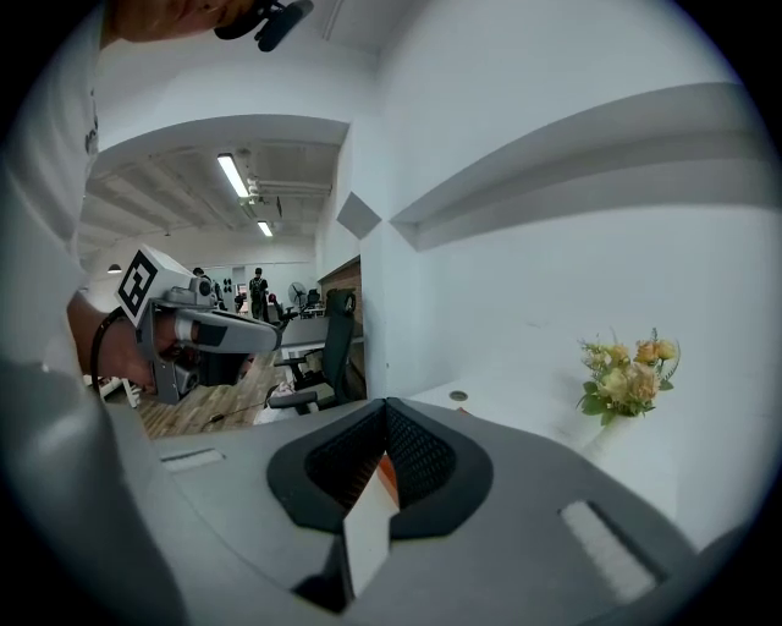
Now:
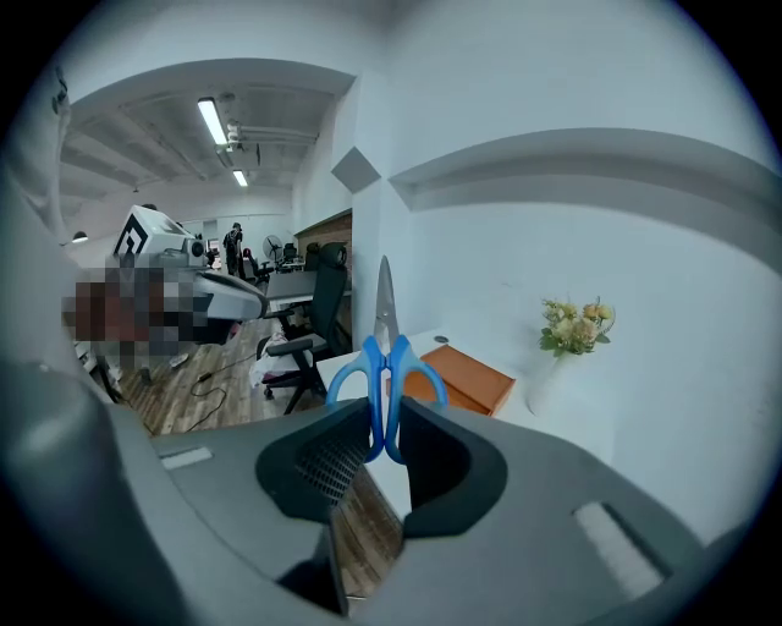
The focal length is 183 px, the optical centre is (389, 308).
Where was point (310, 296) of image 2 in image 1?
[323, 343]
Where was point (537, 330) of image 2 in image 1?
[576, 383]
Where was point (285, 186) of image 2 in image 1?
[308, 236]
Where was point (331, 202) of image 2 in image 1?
[346, 249]
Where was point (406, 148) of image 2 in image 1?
[402, 186]
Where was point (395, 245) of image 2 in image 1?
[402, 289]
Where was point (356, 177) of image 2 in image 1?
[359, 223]
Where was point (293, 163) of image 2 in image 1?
[313, 214]
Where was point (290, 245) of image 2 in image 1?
[313, 291]
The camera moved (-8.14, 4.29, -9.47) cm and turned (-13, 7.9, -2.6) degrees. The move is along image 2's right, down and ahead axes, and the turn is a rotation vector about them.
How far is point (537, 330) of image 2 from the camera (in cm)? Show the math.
In image 1: (576, 383)
Lens distortion: too large to triangulate
Depth by eye ≈ 52.6 cm
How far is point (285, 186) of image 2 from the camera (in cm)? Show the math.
In image 1: (308, 236)
Lens distortion: too large to triangulate
Depth by eye ≈ 442.2 cm
